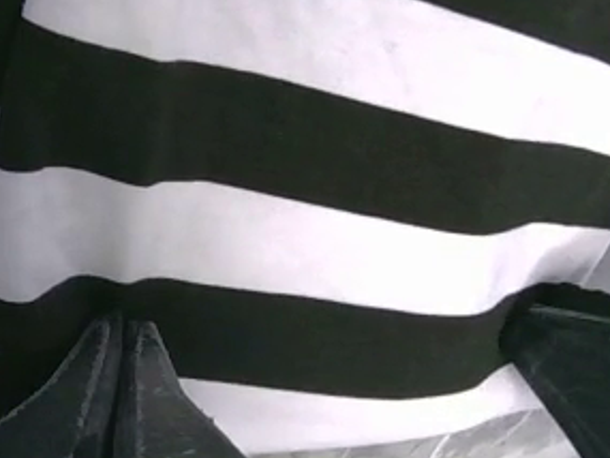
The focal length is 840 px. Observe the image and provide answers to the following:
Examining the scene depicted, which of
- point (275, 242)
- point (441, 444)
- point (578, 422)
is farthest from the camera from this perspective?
point (441, 444)

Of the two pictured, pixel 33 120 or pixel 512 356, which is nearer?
pixel 33 120

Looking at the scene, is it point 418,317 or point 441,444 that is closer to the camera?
point 418,317

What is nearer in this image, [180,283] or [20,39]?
[20,39]

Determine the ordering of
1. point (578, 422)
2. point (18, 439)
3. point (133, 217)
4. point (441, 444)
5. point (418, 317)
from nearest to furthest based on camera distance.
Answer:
point (18, 439)
point (133, 217)
point (418, 317)
point (578, 422)
point (441, 444)

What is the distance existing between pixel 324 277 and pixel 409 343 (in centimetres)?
3.1

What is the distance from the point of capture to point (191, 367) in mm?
156

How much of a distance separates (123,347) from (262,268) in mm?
38

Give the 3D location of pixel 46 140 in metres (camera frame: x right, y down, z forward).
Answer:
(-0.038, -0.013, 0.118)

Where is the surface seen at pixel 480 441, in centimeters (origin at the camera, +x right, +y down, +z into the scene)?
(5.3, 6.6, 26.9)

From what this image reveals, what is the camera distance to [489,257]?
7.61 inches

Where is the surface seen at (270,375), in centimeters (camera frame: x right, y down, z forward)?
(-0.7, 2.9, 16.6)

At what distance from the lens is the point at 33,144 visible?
11.7 cm

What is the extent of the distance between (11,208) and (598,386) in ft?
0.475

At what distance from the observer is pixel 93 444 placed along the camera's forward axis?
8.7 centimetres

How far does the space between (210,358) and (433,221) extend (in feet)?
0.176

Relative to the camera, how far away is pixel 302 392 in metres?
0.172

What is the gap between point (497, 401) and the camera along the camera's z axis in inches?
8.70

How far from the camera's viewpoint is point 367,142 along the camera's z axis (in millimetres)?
158

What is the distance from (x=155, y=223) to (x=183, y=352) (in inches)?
1.15

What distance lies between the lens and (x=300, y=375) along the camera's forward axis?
170 millimetres

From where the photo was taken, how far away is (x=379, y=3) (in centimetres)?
14.8

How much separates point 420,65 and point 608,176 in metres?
0.081
